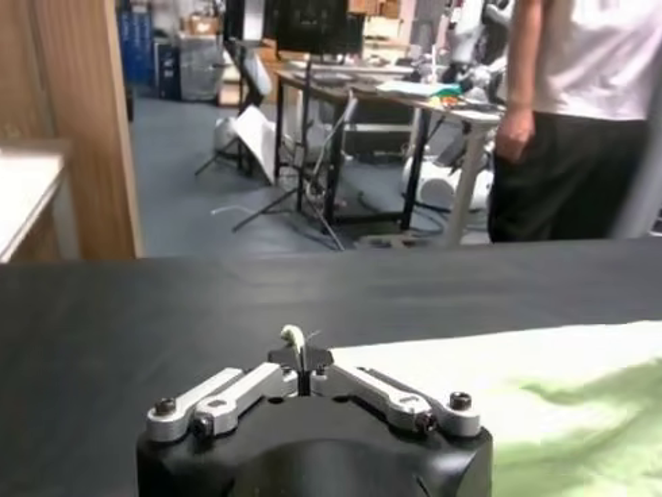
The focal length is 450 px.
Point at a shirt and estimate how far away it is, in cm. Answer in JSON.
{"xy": [603, 35], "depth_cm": 101.5}
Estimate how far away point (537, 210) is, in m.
1.112
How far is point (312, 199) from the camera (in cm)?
270.9
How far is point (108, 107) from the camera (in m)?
0.836
